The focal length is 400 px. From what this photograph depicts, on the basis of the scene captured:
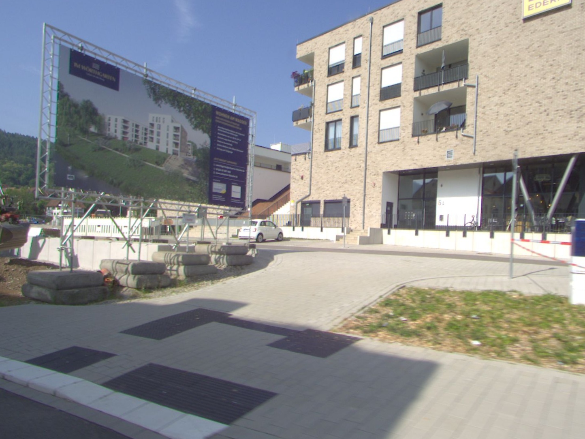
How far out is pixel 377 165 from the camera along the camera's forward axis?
29.9m

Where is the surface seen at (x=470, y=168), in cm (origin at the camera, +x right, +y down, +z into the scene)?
(1225, -337, 2645)

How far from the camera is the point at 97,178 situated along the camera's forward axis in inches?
392

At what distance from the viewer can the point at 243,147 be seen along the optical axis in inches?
545

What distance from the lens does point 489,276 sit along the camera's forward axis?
9.02m

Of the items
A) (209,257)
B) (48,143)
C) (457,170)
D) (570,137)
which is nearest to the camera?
(48,143)

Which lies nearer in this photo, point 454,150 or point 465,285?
point 465,285

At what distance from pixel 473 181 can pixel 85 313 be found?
2510 cm

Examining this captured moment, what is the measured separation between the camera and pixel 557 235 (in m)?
17.7

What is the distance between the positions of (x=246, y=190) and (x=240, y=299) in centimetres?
673

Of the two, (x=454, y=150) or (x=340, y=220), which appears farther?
(x=340, y=220)

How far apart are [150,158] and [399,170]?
2088cm

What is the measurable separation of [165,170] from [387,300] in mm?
7474

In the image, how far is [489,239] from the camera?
65.8ft

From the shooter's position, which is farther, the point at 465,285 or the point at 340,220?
the point at 340,220

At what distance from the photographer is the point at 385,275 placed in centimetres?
928

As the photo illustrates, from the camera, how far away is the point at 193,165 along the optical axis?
12.2 metres

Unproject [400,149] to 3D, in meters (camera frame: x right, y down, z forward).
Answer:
(7.83, -4.87, 28.49)

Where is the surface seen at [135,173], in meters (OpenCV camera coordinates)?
(-4.03, -1.13, 10.75)

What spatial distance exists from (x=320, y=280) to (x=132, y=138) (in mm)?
6012

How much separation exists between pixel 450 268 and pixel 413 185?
77.1ft

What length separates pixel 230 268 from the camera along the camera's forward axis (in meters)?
12.5

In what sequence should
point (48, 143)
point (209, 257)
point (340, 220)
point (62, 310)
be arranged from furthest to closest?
point (340, 220) > point (209, 257) > point (48, 143) > point (62, 310)
